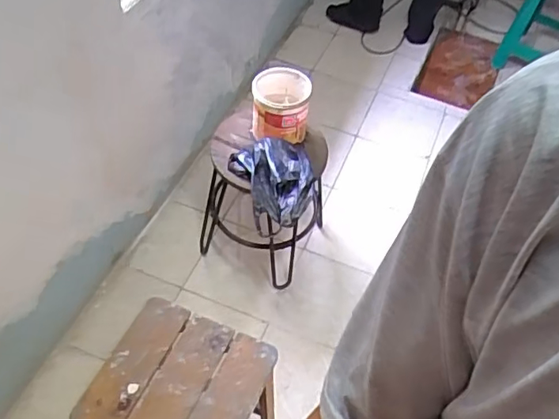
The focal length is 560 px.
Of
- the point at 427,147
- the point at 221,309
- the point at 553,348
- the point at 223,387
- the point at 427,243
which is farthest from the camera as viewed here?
the point at 427,147

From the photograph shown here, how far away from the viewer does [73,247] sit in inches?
64.69

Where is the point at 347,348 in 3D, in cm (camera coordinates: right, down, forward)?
(5.0, 10.2, 41.2)

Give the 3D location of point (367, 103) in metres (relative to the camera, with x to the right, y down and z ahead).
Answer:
(0.403, -0.488, 2.584)

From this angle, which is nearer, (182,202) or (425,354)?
(425,354)

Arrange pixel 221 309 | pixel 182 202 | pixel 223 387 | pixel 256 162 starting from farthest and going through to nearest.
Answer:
pixel 182 202, pixel 221 309, pixel 256 162, pixel 223 387

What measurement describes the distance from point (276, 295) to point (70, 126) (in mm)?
802

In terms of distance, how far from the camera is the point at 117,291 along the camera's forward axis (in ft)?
5.932

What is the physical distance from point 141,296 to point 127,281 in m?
0.065

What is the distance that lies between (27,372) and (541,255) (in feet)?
5.190

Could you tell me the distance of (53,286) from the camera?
5.324 feet

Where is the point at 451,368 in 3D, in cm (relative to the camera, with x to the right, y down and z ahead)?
(9.9, 9.1, 32.2)

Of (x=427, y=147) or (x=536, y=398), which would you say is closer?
(x=536, y=398)

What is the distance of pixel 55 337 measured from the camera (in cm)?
162.8

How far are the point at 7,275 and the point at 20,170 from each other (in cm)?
29.3

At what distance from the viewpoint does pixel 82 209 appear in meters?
1.633

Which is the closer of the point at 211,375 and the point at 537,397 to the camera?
the point at 537,397

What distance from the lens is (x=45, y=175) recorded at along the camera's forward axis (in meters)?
1.474

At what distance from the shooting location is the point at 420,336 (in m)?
0.338

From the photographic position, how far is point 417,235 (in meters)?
0.328

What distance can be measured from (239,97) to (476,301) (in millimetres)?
2323

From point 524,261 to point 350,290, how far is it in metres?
1.610

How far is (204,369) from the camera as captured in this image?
1.122m
